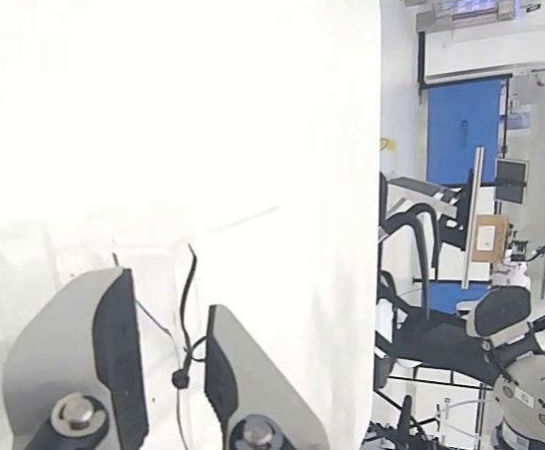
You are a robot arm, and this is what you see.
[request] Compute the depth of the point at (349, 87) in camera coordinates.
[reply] 20.8 inches
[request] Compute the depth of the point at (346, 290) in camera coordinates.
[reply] 21.2 inches
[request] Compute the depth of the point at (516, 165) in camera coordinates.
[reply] 171.9 inches
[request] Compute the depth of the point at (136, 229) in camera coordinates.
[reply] 7.4 inches
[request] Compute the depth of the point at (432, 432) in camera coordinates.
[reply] 145.1 inches
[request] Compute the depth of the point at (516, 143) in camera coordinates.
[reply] 214.3 inches
